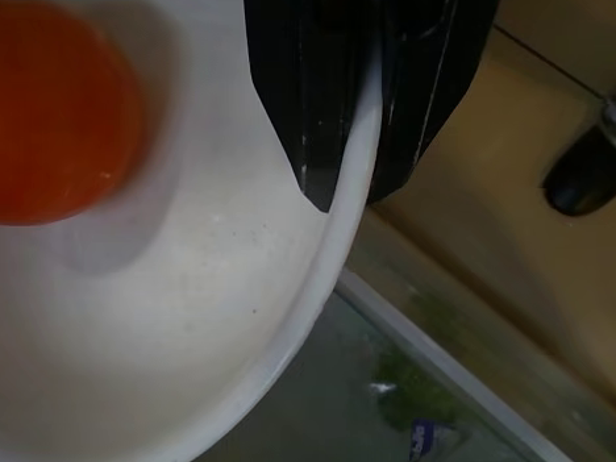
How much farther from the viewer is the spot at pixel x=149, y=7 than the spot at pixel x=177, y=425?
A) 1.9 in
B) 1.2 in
A
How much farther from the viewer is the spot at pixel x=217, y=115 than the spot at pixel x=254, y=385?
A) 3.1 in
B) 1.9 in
B
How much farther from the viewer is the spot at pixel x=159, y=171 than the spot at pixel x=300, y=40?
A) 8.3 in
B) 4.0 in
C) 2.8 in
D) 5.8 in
C
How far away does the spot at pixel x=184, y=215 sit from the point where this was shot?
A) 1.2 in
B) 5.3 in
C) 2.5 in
B
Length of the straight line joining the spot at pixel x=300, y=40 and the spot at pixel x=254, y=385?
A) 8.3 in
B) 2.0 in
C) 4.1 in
B
